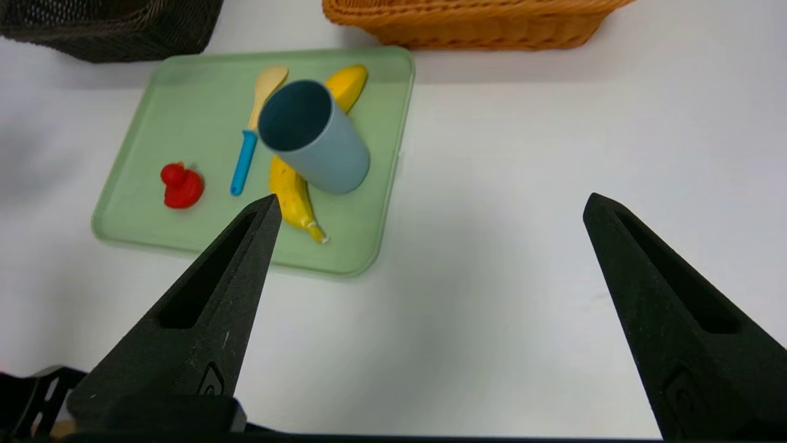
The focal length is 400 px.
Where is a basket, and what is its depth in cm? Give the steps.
Position in the image: (531, 25)
Opposite edges: (345, 24), (599, 24)
Span in pixels = 599 - 345 = 254 px
Real span: about 23.4 cm
Distance = focal length * real span / span in pixels = 400 * 23.4 / 254 = 36.9 cm
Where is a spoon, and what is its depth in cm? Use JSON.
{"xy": [272, 75], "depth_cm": 48.7}
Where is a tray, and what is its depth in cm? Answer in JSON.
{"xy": [189, 120], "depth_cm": 51.2}
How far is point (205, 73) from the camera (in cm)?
53.3
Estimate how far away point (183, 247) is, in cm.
44.9
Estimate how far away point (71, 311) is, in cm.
46.6
